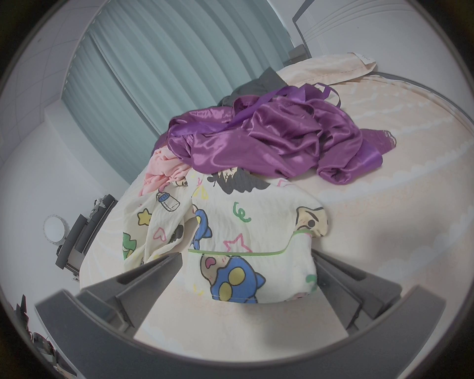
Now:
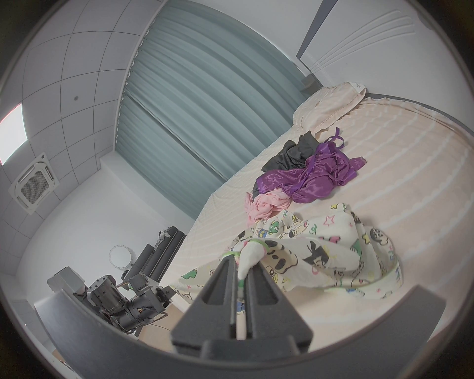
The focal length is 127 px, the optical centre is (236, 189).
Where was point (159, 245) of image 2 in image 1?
[93, 216]
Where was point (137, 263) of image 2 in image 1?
[70, 237]
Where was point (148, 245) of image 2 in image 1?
[81, 216]
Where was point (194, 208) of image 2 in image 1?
[136, 176]
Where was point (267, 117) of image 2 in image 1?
[234, 79]
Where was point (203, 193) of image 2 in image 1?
[145, 160]
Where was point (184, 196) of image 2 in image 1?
[124, 161]
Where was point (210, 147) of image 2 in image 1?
[158, 104]
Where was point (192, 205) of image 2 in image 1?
[133, 172]
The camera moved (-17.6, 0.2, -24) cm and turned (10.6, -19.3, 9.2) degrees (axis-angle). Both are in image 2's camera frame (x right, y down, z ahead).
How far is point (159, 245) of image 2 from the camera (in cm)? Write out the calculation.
In image 1: (93, 216)
Lens distortion: too large to triangulate
Depth by eye ~ 221.2 cm
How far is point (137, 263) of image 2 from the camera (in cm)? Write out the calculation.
In image 1: (70, 237)
Lens distortion: too large to triangulate
Depth by eye ~ 176.6 cm
